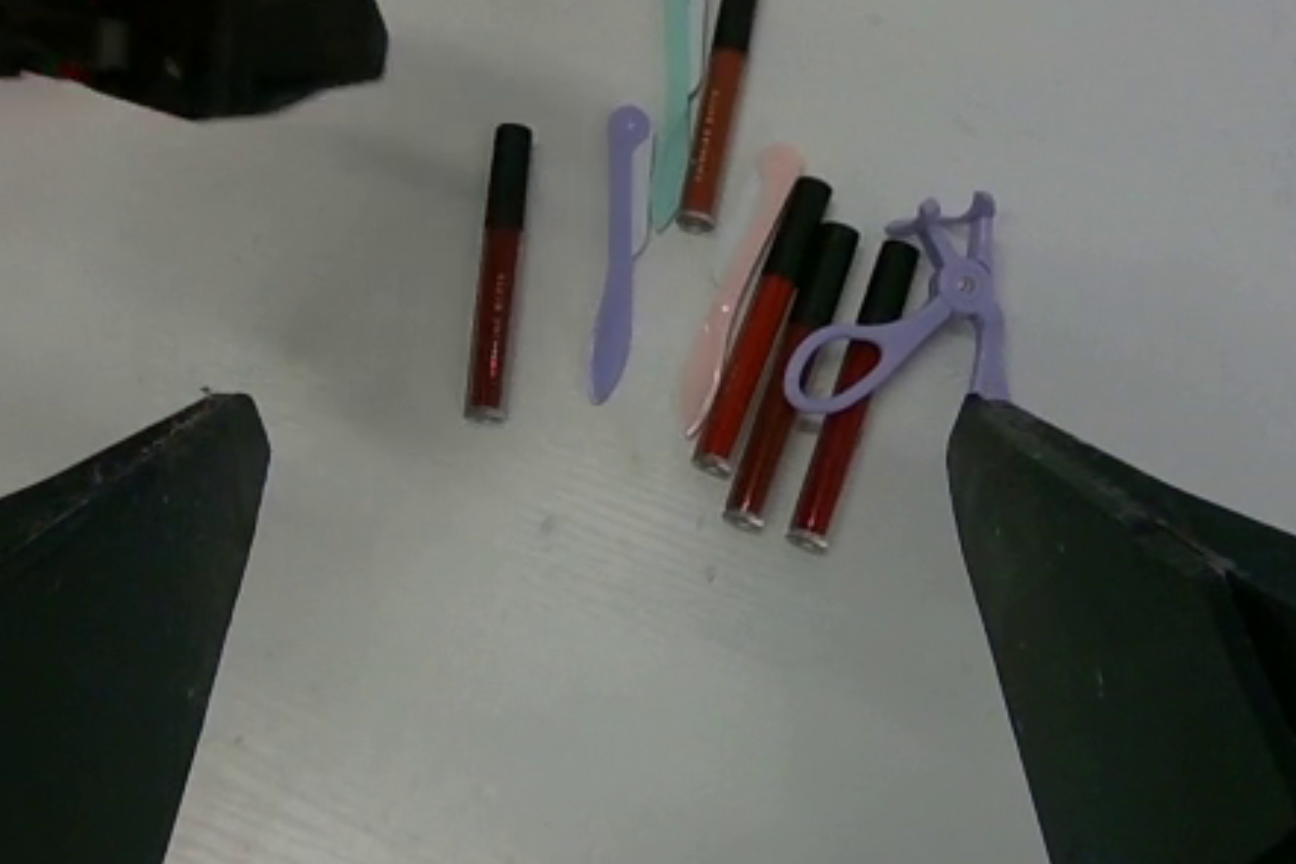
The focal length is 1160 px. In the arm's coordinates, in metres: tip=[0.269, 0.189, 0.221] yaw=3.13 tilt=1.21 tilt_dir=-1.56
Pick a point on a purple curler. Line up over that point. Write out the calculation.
Purple curler: pixel (965, 271)
Where the gripper would land: (644, 578)
Offset right in the picture ≈ 0.104 m
Offset up in the picture ≈ 0.093 m
Picture right, in the arm's axes = (cos(yaw), sin(yaw)) = (cos(3.13), sin(3.13)) = (-1.000, 0.012)
Picture up, in the arm's axes = (-sin(yaw), cos(yaw)) = (-0.012, -1.000)
Move = offset right × picture right + offset up × picture up = 0.104 × (-1.000, 0.012) + 0.093 × (-0.012, -1.000) = (-0.105, -0.092) m
Goal = tip + move = (0.269, 0.189) + (-0.105, -0.092) = (0.164, 0.097) m
Distance to move = √((-0.105)² + (-0.092)²) = 0.140 m
Lined up before moving (within 0.02 m)? 0.140 ≥ 0.02, so no
